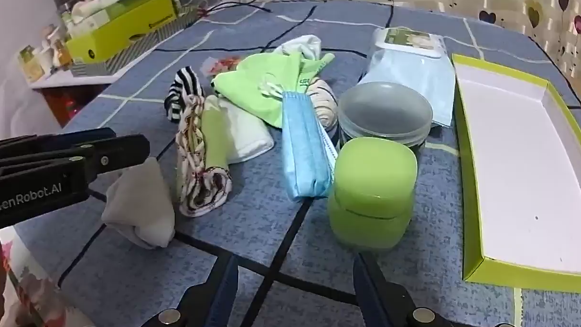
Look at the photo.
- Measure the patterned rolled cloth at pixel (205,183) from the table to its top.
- 0.046 meters.
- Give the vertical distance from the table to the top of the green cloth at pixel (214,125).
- 0.040 meters.
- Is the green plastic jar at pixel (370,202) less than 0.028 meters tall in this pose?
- No.
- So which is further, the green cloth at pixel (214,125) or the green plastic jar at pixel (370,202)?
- The green cloth.
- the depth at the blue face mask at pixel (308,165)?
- 0.202 meters.
